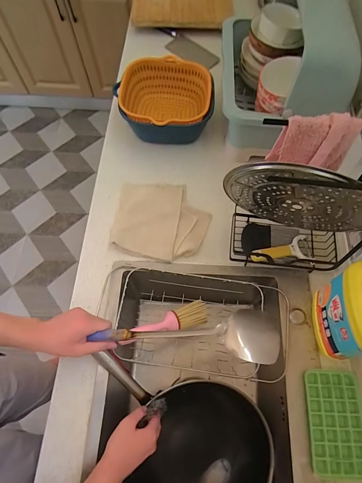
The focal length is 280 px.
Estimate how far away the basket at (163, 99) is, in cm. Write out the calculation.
Edge pixels: (113, 94), (214, 94)
Actual span ≈ 28.1 cm
Span in the image = 214 - 113 = 101 px
Distance from the camera = focal length · actual span / span in the image = 280 · 28.1 / 101 = 77.9 cm
